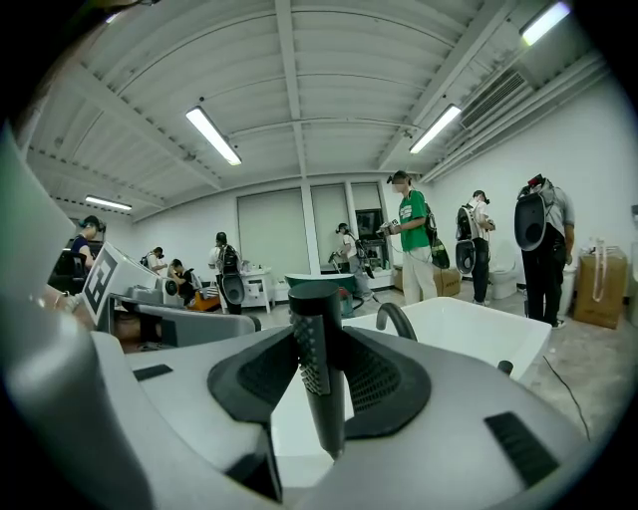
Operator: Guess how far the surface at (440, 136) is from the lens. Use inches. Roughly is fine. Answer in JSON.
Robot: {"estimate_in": 78}
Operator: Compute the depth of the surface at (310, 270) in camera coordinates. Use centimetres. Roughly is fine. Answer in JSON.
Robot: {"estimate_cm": 334}
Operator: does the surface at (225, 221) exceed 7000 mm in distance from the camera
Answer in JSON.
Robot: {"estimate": false}
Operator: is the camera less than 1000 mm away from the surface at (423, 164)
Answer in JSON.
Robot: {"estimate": false}
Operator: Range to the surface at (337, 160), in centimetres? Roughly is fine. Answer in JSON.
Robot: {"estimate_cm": 296}
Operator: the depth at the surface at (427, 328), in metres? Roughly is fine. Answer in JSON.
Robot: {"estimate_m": 0.81}
